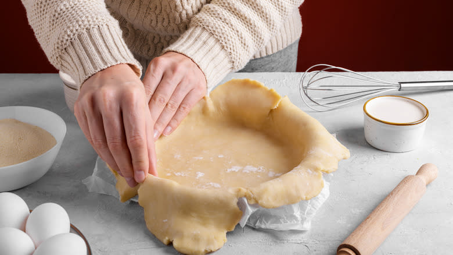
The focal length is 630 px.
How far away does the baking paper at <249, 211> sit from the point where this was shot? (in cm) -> 71.3 cm
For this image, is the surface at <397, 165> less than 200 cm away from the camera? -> yes
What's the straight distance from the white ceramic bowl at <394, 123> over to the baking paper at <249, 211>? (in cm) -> 25.7 cm
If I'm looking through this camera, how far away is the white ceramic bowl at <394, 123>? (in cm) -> 84.3 cm
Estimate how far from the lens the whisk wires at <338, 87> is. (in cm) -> 103.7 cm
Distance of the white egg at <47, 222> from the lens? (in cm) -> 64.3 cm
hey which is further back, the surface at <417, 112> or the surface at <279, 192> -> the surface at <417, 112>
